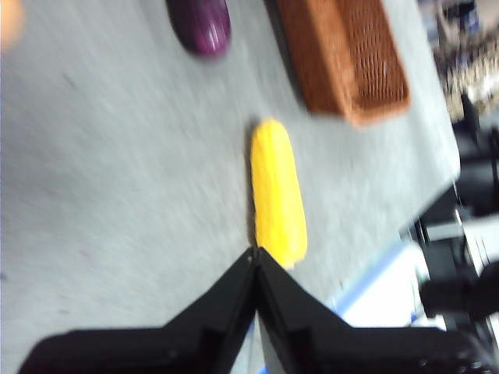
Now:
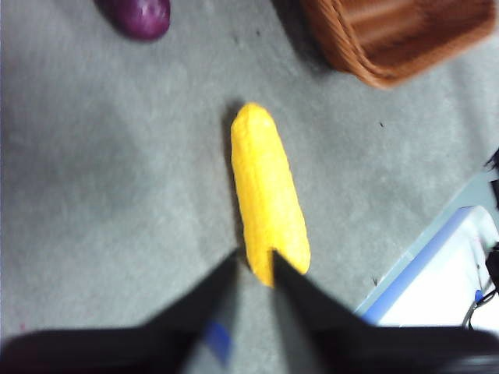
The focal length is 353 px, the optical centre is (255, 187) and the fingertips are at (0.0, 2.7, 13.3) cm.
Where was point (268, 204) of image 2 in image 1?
[281, 196]
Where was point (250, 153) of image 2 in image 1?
[270, 157]
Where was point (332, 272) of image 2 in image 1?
[312, 270]
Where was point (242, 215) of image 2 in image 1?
[256, 203]
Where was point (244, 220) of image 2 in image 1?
[257, 208]
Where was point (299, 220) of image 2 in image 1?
[301, 214]
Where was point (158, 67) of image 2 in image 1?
[208, 82]
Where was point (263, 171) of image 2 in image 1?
[279, 170]
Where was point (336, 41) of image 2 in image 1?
[330, 84]
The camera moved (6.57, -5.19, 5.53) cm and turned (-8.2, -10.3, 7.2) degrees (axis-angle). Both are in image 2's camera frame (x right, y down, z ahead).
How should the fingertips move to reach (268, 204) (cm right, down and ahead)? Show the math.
Same point in image 1: (281, 196)
Lens distortion: small
Without the rotation = (281, 196) rotated by (8.2, 10.3, -7.2) degrees = (344, 137)
Disparity in x = 344 - 268 = 76 px
Pixels from centre = 344 - 255 = 89 px
Depth = (focal length × move right - pixels from centre × move ahead) / disparity = (353 × 6.57 - 89 × 5.53) / 76 = (2319.21 - 492.17) / 76 = 1827.04 / 76 = 24.0 cm
Right of the camera = (x - centre x) × depth / focal length = (268 - 255) × 24.0 / 353 = 0.9 cm
Down from the camera = (y - centre y) × depth / focal length = (204 - 187) × 24.0 / 353 = 1.2 cm
From the fingertips = (right, down, depth) - fingertips = (0.9, 1.2, 24.0) - (0.0, 2.7, 13.3) = (0.9, -1.5, 10.7) cm
Between the fingers? no
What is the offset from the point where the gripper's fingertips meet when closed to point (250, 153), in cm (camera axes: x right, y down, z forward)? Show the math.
Same point in image 1: (270, 157)
Lens distortion: small
Without the rotation = (270, 157) rotated by (8.2, 10.3, -7.2) degrees = (328, 98)
Disparity in x = 328 - 250 = 78 px
Pixels from centre = 328 - 255 = 73 px
Depth = (focal length × move right - pixels from centre × move ahead) / disparity = (353 × 6.57 - 73 × 5.53) / 78 = (2319.21 - 403.69) / 78 = 1915.52 / 78 = 24.6 cm
Right of the camera = (x - centre x) × depth / focal length = (250 - 255) × 24.6 / 353 = -0.3 cm
Down from the camera = (y - centre y) × depth / focal length = (153 - 187) × 24.6 / 353 = -2.4 cm
From the fingertips = (right, down, depth) - fingertips = (-0.3, -2.4, 24.6) - (0.0, 2.7, 13.3) = (-0.3, -5.1, 11.3) cm
Between the fingers? no
